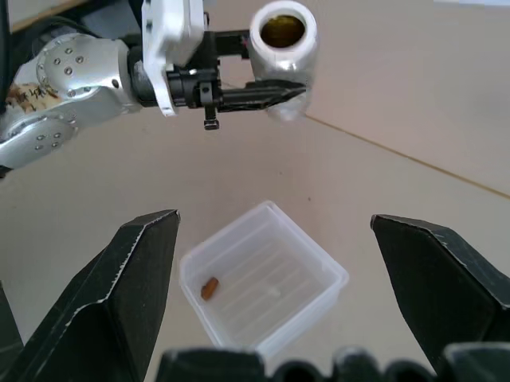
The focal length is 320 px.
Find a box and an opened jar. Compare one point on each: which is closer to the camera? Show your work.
Box: at (323, 267), depth ~ 26.9 cm
Opened jar: at (284, 36), depth ~ 22.4 cm
Depths: 22.4 < 26.9
Closer to the camera: opened jar
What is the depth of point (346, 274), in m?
0.25
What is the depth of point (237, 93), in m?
0.23
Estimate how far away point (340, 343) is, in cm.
22.8
